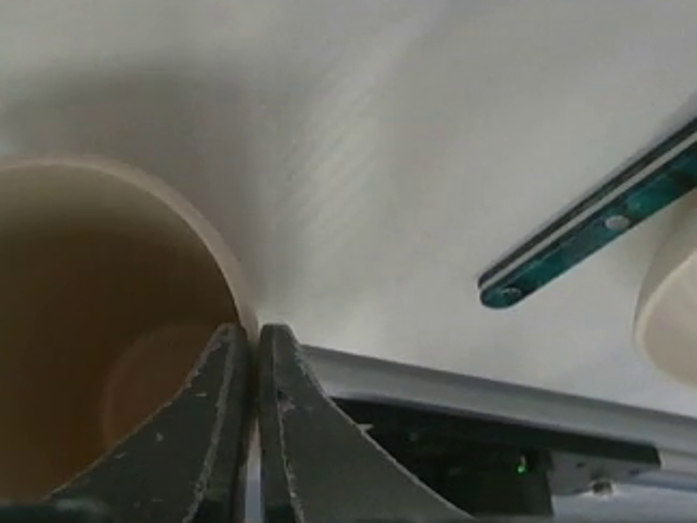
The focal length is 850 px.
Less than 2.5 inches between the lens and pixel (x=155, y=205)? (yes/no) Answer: no
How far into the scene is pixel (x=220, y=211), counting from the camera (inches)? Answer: Around 8.7 inches.
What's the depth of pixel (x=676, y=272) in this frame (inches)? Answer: Estimated at 8.0 inches.
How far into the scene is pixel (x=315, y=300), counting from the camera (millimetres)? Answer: 276 millimetres, roughly.
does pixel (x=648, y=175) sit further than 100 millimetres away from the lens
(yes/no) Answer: yes
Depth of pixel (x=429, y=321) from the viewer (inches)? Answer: I'd estimate 11.8 inches.
